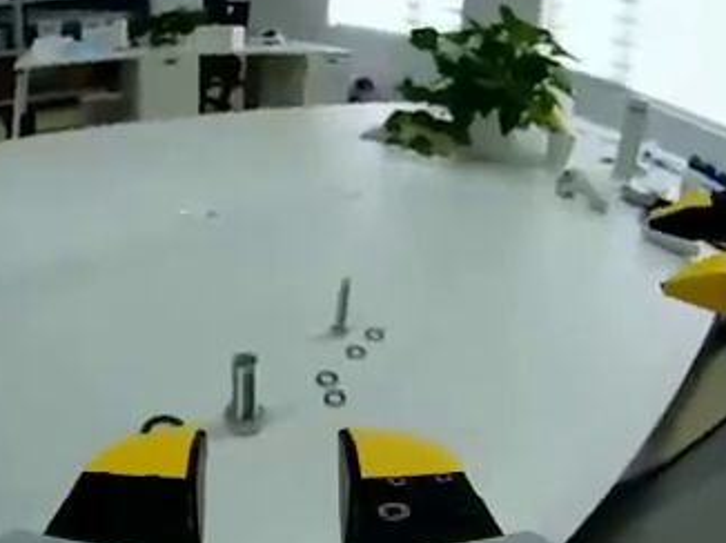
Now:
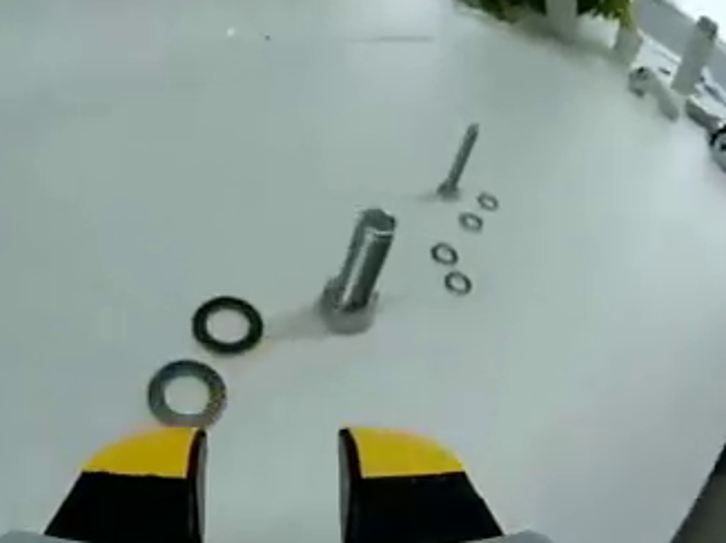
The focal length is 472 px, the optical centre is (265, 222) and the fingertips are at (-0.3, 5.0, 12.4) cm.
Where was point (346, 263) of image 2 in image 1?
[234, 391]
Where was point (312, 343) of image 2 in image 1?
[221, 442]
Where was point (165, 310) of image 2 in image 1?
[131, 418]
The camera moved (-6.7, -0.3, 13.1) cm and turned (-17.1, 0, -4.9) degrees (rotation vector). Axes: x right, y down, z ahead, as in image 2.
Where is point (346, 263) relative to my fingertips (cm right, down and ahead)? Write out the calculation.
Match in image 1: (234, 391)
Lens distortion: small
Without the rotation = (234, 391) rotated by (17.1, 0, 4.9) degrees = (228, 241)
Shift in x = 228 - 346 = -118 px
Pixels from centre = 228 - 265 = -37 px
Depth = (focal length × move right - pixels from centre × move ahead) / shift = (472 × (-6.7) - (-37) × 13.1) / (-118) = (-3162.4 - (-484.7)) / (-118) = -2677.7 / (-118) = 22.7 cm
Right of the camera = (x - centre x) × depth / focal length = (346 - 265) × 22.7 / 472 = 3.9 cm
Down from the camera = (y - centre y) × depth / focal length = (263 - 222) × 22.7 / 472 = 2.0 cm
Offset = (right, down, depth) - fingertips = (3.9, 2.0, 22.7) - (-0.3, 5.0, 12.4) = (4.2, -3.0, 10.3) cm
Between the fingers? no
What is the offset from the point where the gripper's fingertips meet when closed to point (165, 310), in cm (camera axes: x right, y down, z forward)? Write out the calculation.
Match in image 1: (131, 418)
Lens distortion: too large to triangulate
Depth ≈ 23.8 cm
Right of the camera ≈ -5.2 cm
Down from the camera ≈ 4.6 cm
Offset = (right, down, depth) - fingertips = (-5.2, 4.6, 23.8) - (-0.3, 5.0, 12.4) = (-4.9, -0.4, 11.4) cm
Between the fingers? no
